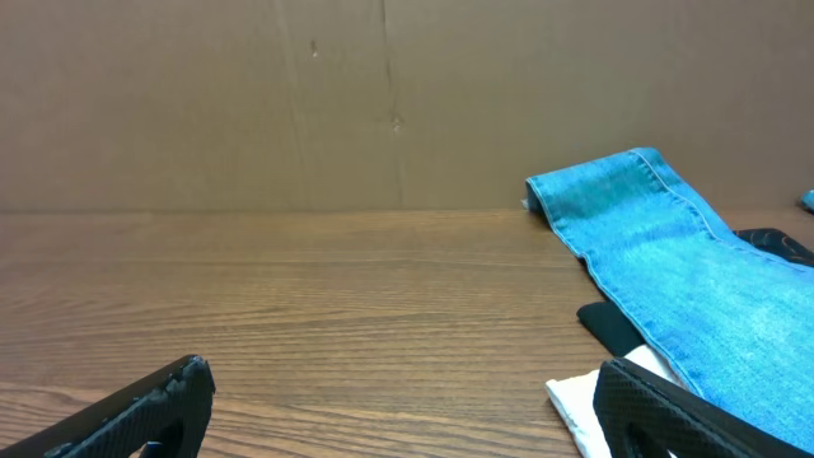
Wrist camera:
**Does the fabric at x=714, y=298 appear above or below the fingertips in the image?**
above

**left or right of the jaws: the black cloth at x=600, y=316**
right

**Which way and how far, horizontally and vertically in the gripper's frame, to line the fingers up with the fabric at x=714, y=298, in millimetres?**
right 255mm / down 122mm

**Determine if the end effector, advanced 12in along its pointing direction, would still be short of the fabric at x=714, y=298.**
no

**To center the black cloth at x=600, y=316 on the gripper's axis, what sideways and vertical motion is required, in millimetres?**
right 177mm / down 156mm

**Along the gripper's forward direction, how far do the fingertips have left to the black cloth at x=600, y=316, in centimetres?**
23.4cm

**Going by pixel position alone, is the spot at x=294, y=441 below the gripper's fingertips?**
yes

